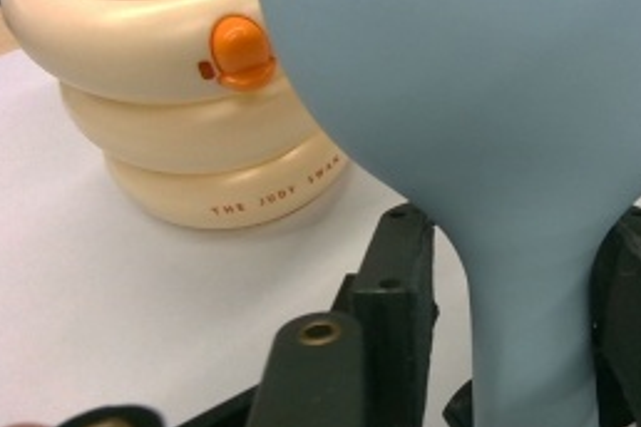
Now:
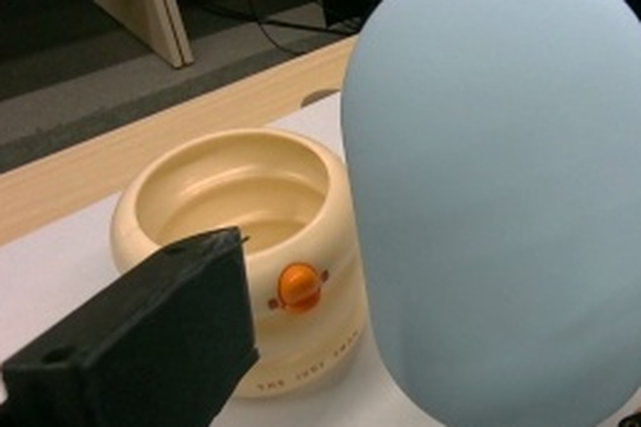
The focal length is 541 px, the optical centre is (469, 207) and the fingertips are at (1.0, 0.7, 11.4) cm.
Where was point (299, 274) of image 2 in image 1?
[238, 29]
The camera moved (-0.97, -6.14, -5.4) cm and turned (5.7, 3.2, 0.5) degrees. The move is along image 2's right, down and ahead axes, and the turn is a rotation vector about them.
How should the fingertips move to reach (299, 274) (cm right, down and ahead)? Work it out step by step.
Same point in image 1: (238, 29)
Lens distortion: small
Without the rotation = (238, 29) rotated by (-5.7, -3.2, -0.5) degrees = (207, 85)
Disparity in y = 85 - 274 = -189 px
Pixels from centre = 85 - 207 = -122 px
Depth = (focal length * move down - pixels from centre * move ahead) / disparity = (541 * (-6.14) - (-122) * (-5.4)) / (-189) = (-3321.74 - 658.8) / (-189) = -3980.54 / (-189) = 21.1 cm
Right of the camera = (x - centre x) * depth / focal length = (299 - 469) * 21.1 / 541 = -6.6 cm
Down from the camera = (y - centre y) * depth / focal length = (274 - 207) * 21.1 / 541 = 2.6 cm
From the fingertips = (right, down, depth) - fingertips = (-6.6, 2.6, 21.1) - (1.0, 0.7, 11.4) = (-7.6, 1.9, 9.7) cm
Between the fingers? no
